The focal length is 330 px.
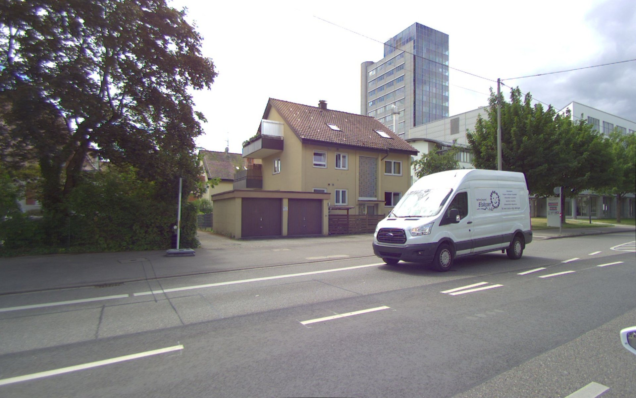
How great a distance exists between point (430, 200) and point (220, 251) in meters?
7.59

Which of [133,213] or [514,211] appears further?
[133,213]

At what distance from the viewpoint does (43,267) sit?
862 cm

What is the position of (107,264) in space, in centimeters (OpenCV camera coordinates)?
(-605, 171, 927)

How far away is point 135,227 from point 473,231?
36.8ft

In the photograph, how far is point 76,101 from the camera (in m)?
8.47

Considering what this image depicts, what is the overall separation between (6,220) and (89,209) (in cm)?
212

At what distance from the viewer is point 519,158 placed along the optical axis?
24490mm

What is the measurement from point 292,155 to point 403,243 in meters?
17.1

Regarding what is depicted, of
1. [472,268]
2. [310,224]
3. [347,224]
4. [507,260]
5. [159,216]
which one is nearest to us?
[472,268]

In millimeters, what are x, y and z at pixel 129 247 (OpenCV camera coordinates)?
(-6757, 1553, 11537)

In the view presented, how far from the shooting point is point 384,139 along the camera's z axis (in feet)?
93.9

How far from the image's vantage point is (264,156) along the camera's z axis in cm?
3018

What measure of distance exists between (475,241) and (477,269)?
1.12 metres

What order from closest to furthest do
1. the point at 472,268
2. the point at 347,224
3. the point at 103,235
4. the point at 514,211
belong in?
the point at 472,268
the point at 514,211
the point at 103,235
the point at 347,224

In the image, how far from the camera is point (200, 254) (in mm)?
11026

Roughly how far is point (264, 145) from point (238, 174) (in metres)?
7.26

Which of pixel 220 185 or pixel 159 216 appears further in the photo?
pixel 220 185

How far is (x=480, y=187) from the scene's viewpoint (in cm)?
936

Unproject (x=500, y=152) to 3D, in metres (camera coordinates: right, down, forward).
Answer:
(13.98, -3.68, 25.37)

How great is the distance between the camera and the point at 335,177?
999 inches

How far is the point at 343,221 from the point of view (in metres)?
22.0

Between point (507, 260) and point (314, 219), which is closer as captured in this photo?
point (507, 260)
